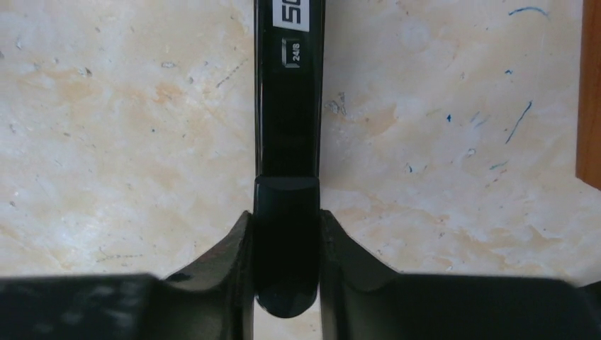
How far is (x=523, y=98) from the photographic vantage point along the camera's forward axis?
160 millimetres

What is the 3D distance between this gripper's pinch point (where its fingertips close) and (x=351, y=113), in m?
0.062

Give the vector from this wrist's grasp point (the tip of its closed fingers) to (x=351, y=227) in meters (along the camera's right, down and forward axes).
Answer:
(0.036, 0.015, 0.044)

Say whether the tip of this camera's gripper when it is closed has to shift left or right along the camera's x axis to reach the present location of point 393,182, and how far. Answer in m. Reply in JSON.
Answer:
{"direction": "right", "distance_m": 0.059}

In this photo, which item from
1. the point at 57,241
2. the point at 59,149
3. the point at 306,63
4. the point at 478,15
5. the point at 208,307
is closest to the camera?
the point at 208,307

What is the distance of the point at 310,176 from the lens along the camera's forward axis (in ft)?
0.393

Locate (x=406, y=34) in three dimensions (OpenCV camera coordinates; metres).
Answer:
(0.051, -0.067, 0.147)

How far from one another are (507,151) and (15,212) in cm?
29.6

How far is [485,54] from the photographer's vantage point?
15.1 centimetres

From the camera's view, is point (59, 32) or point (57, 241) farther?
point (57, 241)

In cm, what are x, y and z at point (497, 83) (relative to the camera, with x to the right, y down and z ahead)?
(10.2, -4.6, 15.7)

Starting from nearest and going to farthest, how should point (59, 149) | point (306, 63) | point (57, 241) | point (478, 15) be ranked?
point (306, 63)
point (478, 15)
point (59, 149)
point (57, 241)

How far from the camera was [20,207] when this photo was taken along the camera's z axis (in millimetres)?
185

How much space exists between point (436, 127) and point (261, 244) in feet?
0.373

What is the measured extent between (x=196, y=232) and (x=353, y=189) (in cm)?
10.2

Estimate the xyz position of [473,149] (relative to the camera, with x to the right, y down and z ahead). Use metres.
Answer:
(0.097, -0.013, 0.172)

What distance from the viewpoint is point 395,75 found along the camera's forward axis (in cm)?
15.5

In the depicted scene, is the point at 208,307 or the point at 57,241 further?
the point at 57,241

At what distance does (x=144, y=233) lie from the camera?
0.635 ft

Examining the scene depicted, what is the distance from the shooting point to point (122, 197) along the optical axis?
183 millimetres

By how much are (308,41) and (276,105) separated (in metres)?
0.026

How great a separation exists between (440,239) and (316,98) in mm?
138

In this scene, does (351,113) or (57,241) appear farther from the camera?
(57,241)

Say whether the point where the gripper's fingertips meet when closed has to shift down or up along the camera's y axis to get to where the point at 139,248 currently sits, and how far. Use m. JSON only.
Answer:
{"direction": "down", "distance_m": 0.030}

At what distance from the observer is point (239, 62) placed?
0.499 ft

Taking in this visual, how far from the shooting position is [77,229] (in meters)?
0.192

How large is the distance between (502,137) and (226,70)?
154 millimetres
